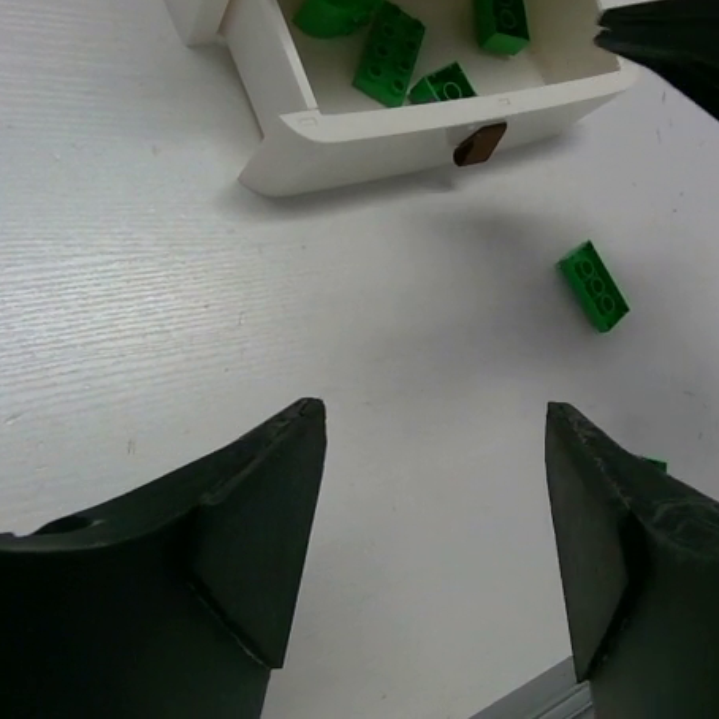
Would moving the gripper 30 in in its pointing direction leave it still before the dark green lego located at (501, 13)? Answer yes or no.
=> No.
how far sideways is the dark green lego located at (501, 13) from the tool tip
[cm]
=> right by 3
